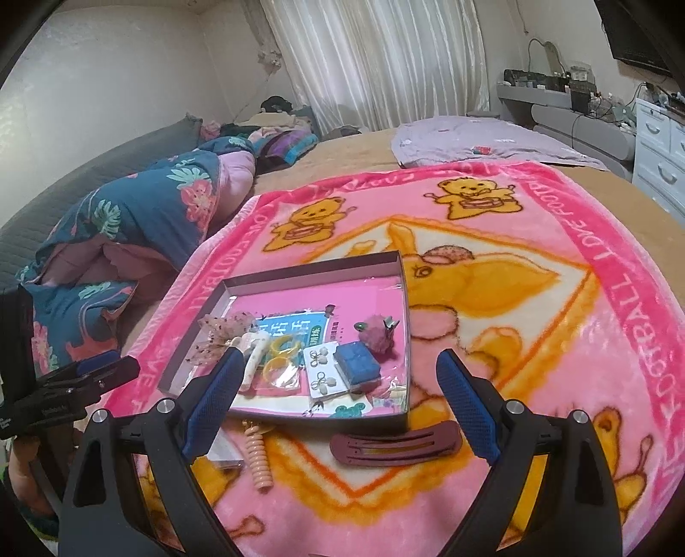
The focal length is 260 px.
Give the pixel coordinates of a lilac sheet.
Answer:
[471, 137]

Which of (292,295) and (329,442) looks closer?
(329,442)

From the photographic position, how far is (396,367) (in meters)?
0.250

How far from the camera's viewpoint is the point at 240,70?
1.958 meters

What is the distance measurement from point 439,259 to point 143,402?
1.672 feet

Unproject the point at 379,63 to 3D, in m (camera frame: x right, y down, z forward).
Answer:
(0.387, -2.104, 1.862)

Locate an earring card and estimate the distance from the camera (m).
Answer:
(326, 373), 0.257 m

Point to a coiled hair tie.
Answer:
(259,454)

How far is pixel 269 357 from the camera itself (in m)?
0.285

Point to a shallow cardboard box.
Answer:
[401, 296]

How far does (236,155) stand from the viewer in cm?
99.0

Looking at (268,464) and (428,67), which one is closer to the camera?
(268,464)

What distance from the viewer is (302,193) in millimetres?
706

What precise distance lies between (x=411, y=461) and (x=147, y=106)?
241.7cm

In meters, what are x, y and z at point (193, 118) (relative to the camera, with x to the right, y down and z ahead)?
(-1.214, -1.355, 1.622)

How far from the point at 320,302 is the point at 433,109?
267.0cm

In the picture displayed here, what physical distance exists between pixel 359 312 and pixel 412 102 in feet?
8.621

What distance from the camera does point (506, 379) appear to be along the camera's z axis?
20.2 cm

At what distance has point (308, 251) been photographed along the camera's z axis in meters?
0.486

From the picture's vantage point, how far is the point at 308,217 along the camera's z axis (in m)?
0.607

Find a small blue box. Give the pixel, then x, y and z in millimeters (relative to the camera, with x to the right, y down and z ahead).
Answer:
(358,362), at (17, 75, 236)

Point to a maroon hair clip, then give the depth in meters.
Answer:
(394, 446), 0.183 meters
